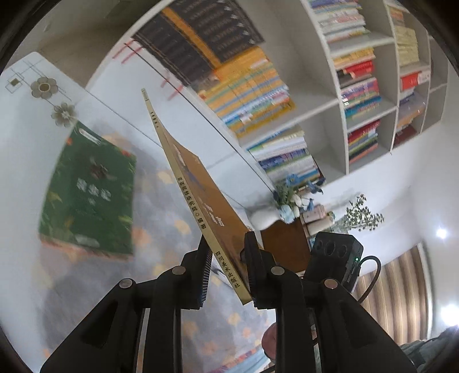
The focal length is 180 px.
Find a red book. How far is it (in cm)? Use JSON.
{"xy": [354, 135], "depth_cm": 59.1}
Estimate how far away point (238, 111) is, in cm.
51.0
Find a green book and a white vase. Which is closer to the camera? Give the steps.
Green book: pixel (86, 213), depth ≈ 20.5 cm
White vase: pixel (262, 219), depth ≈ 83.3 cm
Depths: 20.5 < 83.3
Closer to the camera: green book
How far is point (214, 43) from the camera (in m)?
0.301
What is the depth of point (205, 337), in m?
0.319
